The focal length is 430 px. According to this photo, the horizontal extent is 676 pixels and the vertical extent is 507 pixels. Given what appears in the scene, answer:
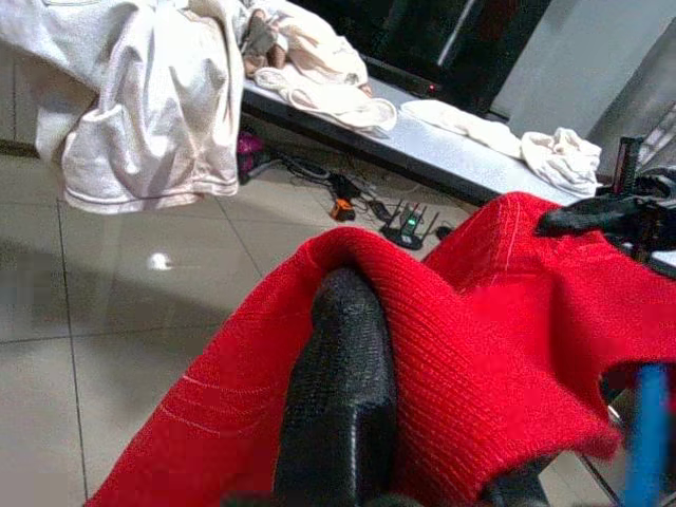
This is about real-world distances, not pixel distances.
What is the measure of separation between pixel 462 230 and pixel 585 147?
0.647 meters

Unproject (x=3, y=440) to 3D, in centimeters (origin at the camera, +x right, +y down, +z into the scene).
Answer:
(-57.5, 30.8, 72.7)

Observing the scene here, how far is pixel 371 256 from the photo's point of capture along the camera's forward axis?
3.07 inches

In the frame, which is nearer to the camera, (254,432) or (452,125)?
(254,432)

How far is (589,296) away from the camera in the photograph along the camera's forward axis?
23.8 centimetres

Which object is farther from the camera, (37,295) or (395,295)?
(37,295)

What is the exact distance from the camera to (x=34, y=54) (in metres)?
0.362

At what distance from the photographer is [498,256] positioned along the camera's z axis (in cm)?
27.6

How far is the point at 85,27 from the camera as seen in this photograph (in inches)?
14.19

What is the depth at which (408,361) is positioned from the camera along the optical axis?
0.062 m

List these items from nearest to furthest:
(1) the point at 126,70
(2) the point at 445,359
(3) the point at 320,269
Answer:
(2) the point at 445,359
(3) the point at 320,269
(1) the point at 126,70

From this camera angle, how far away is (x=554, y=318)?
0.787 feet

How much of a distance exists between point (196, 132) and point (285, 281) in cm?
40.4

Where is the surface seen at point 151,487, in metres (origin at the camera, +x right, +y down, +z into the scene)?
(-0.052, 0.062, 0.117)

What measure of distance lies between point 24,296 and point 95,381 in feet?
0.926

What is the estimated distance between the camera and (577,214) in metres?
0.295

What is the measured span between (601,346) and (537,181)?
0.586 m

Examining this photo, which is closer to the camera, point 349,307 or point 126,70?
point 349,307

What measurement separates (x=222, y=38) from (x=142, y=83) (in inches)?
4.51

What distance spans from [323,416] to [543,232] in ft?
0.908

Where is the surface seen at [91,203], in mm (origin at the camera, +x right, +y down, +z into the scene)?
(-239, -55, 405)

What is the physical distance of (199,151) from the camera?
0.441 meters

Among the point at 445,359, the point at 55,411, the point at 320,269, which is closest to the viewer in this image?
the point at 445,359
